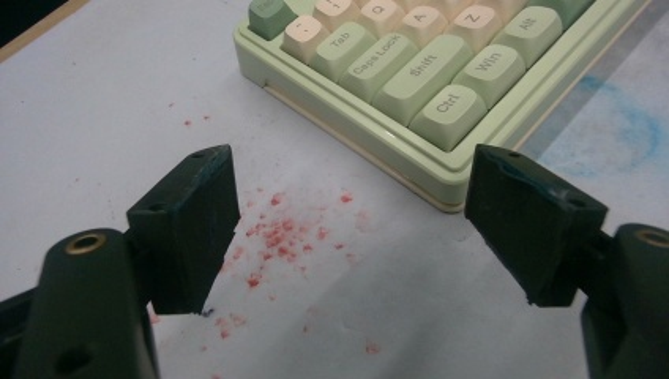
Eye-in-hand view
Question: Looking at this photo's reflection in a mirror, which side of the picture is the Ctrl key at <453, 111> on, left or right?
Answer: left

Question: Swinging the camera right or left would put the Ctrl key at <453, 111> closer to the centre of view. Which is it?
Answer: right

